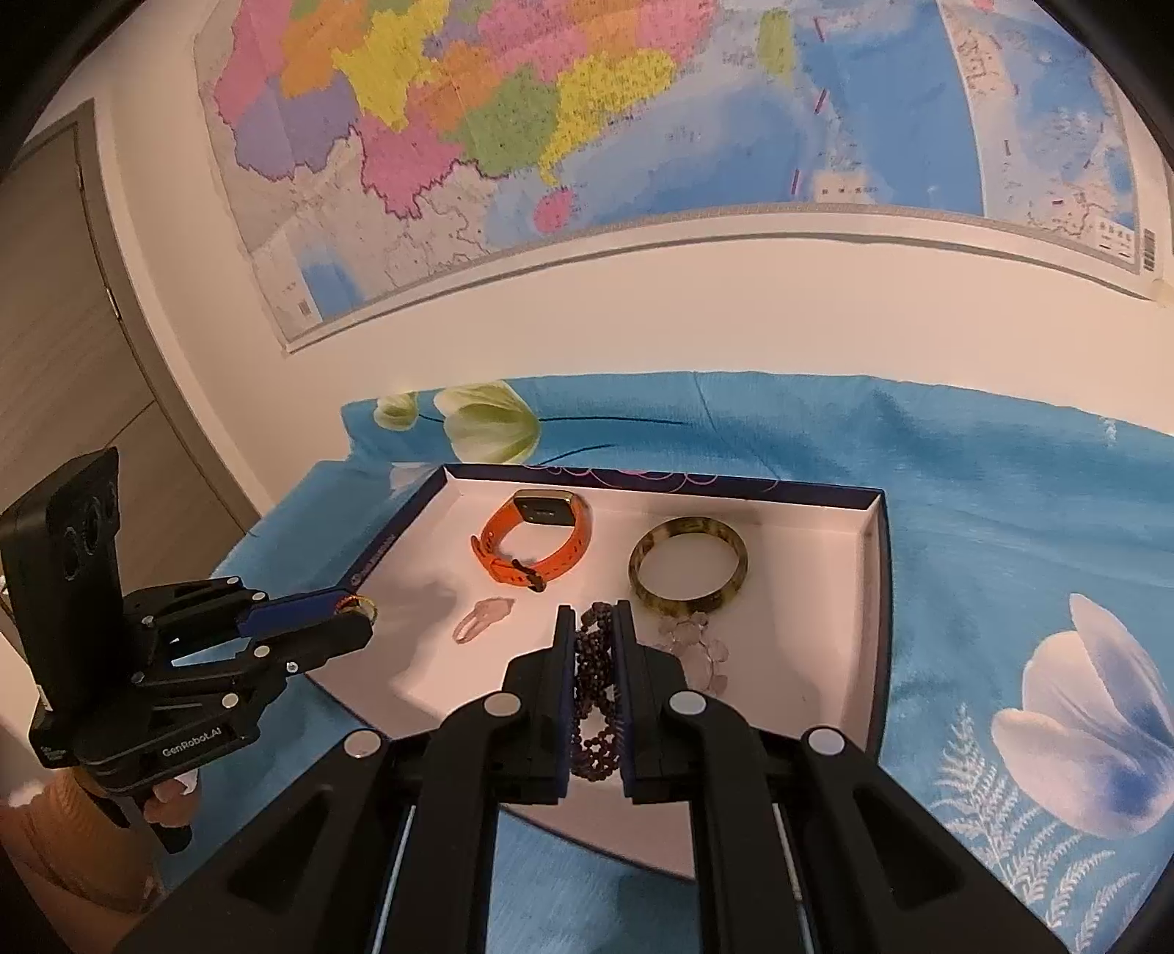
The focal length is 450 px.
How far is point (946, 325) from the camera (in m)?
0.191
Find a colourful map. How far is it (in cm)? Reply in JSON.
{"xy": [393, 144], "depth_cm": 25.3}
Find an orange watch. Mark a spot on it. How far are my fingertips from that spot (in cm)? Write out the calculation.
Where the fingertips would meet: at (593, 631), depth ≈ 12.9 cm
Orange watch: at (556, 508), depth ≈ 27.2 cm
Forward = object depth - fingertip depth = 27.2 - 12.9 = 14.3 cm
Right of the fingertips ≈ -2.1 cm
Down from the fingertips ≈ -3.6 cm
Distance = √(forward² + right² + down²) = √(14.3² + (-2.1)² + (-3.6)²) = 14.9 cm
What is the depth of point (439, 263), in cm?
32.9
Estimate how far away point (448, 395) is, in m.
0.415
